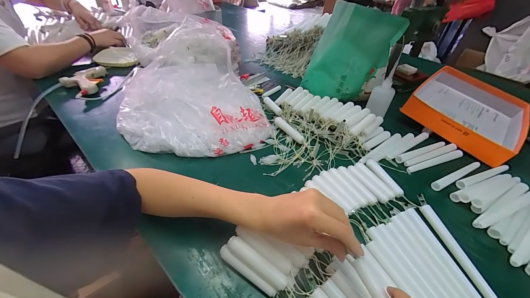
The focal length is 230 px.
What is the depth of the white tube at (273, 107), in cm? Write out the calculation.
Edges: (263, 97), (280, 113)
Actual size: about 6.2 cm
Apparent size = sqrt((280 - 263)^2 + (113 - 97)^2) = 23 px
Distance = focal length * actual size / apparent size = 230 * 6.2 / 23 = 62.0 cm
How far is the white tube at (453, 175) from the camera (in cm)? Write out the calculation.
Edges: (431, 188), (480, 164)
Actual size: about 10.9 cm
Apparent size = sqrt((480 - 431)^2 + (188 - 164)^2) = 55 px
Distance = focal length * actual size / apparent size = 230 * 10.9 / 55 = 45.6 cm
